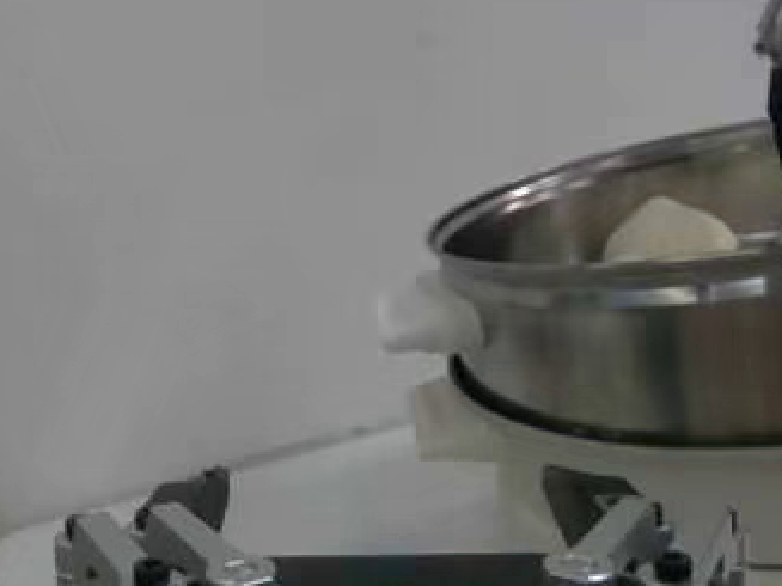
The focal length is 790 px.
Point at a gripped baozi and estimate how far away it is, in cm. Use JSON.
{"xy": [666, 230], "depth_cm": 44.2}
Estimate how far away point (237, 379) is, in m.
0.710
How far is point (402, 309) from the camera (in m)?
0.388
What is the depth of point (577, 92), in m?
0.674
